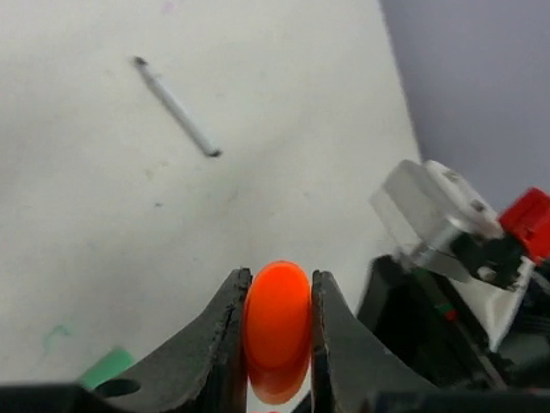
I'd like to know which is nearer the camera: pixel (488, 288) or pixel (131, 292).

pixel (488, 288)

I'd like to know which is nearer the camera: pixel (488, 17) or pixel (519, 261).

pixel (519, 261)

I'd like to know which is nearer the camera: pixel (118, 144) or pixel (213, 106).

pixel (118, 144)

What depth would a depth sensor at the camera report for pixel (181, 169) (cm)?

35.3

Please determine how far apart pixel (488, 288) and pixel (519, 261) are. Give it in cm.

3.0

Give me the direct distance from pixel (213, 106) to pixel (131, 292). Give it in cm.

14.7

